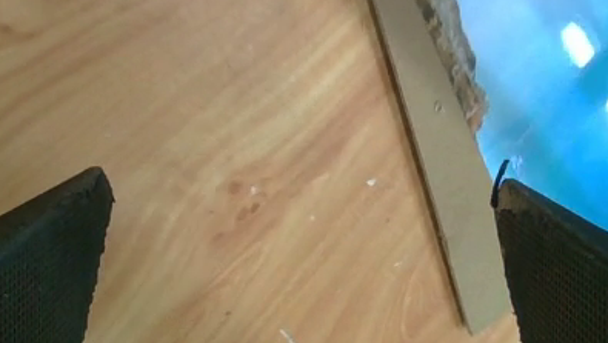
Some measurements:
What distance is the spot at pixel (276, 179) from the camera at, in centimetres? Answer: 24.4 cm
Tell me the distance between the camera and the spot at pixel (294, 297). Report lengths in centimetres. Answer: 26.2 cm
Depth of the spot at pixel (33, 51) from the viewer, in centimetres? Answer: 19.4 cm
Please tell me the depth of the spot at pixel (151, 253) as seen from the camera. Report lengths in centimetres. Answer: 22.9 cm
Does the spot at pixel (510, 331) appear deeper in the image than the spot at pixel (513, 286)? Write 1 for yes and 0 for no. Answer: 1
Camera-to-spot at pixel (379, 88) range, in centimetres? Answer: 25.6 cm
